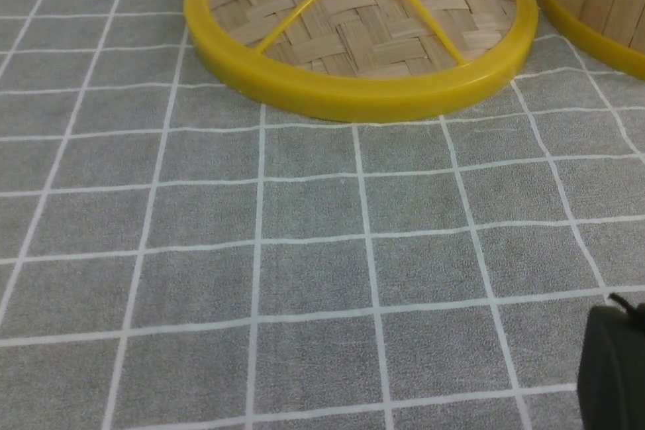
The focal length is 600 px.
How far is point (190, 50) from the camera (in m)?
0.329
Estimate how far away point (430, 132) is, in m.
0.297
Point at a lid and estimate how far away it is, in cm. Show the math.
Pixel: (363, 25)
Edges: (192, 37), (533, 37)
Size in the image = 533 - 192 = 341 px
True size ≈ 18.6 cm
Depth = focal length * true size / size in the image = 600 * 18.6 / 341 = 32.7 cm
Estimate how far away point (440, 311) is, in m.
0.226
